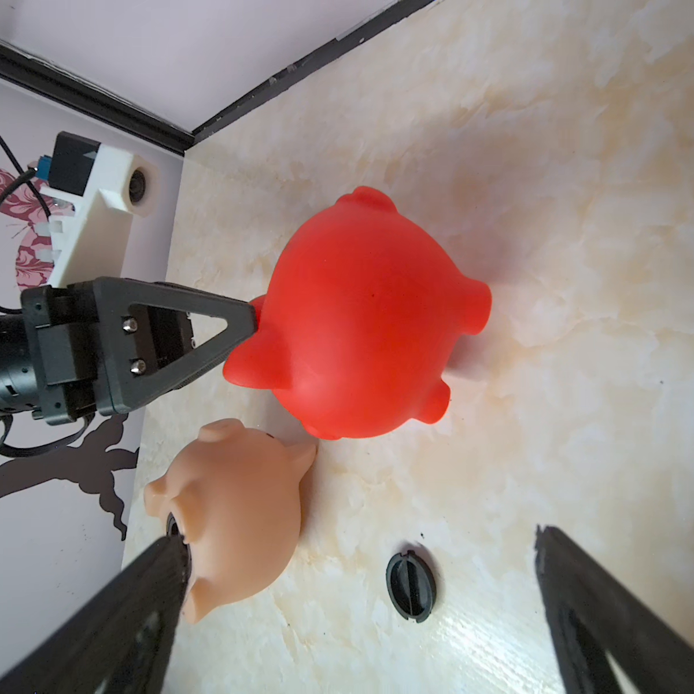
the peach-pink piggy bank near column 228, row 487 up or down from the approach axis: Down.
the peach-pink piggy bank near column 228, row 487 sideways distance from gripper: Left: 9.0 centimetres.
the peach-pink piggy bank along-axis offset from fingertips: 12.9 centimetres.
